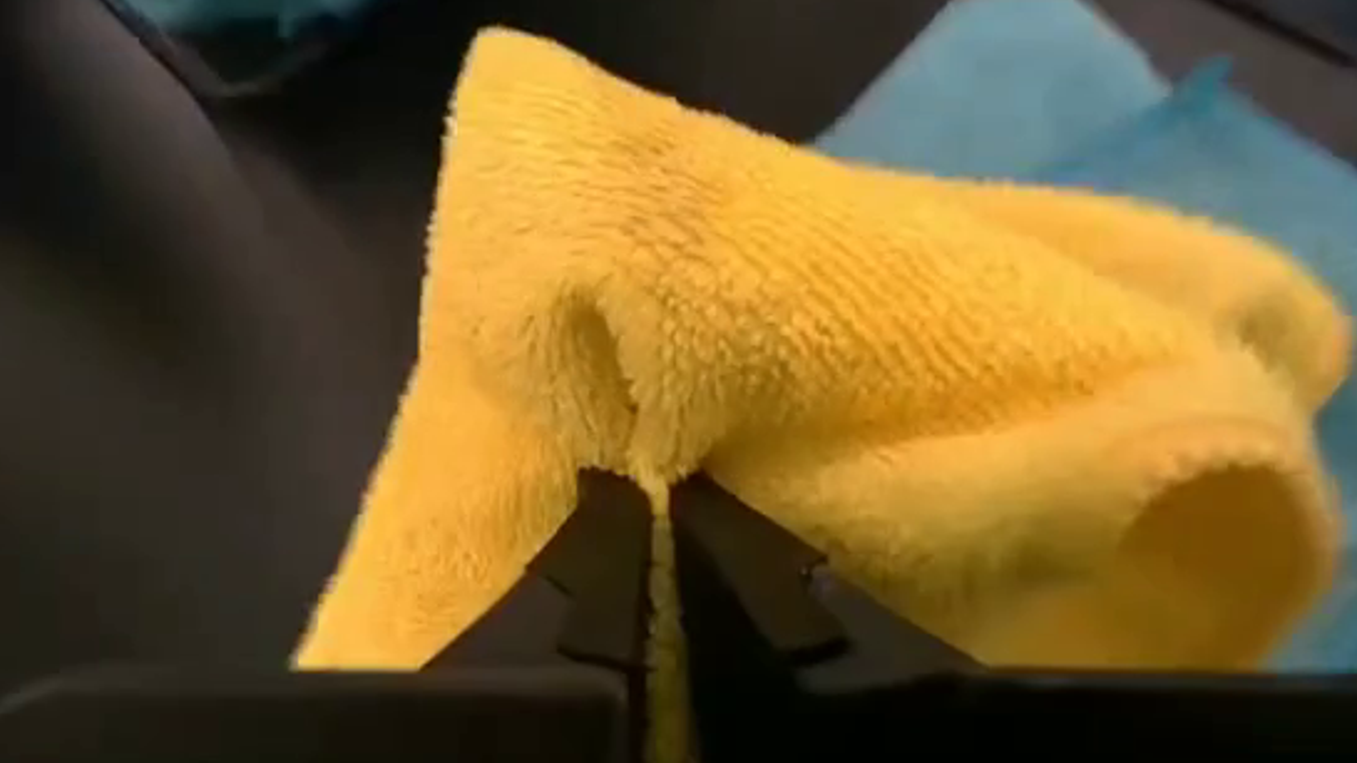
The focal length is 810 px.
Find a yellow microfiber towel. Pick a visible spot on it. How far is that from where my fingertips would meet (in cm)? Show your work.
Where the fingertips would meet: pixel (657, 514), depth ≈ 11.0 cm
Yellow microfiber towel: pixel (1000, 376), depth ≈ 9.6 cm
Forward = object depth − fingertip depth = 9.6 − 11.0 = -1.4 cm
Right of the fingertips ≈ 4.0 cm
Down from the fingertips ≈ -1.9 cm
Distance = √(forward² + right² + down²) = √((-1.4)² + 4.0² + (-1.9)²) = 4.6 cm
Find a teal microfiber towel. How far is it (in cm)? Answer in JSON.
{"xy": [1020, 95], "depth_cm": 17.1}
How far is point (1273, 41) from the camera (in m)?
0.20
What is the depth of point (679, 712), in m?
0.09
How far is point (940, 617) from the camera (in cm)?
9.9
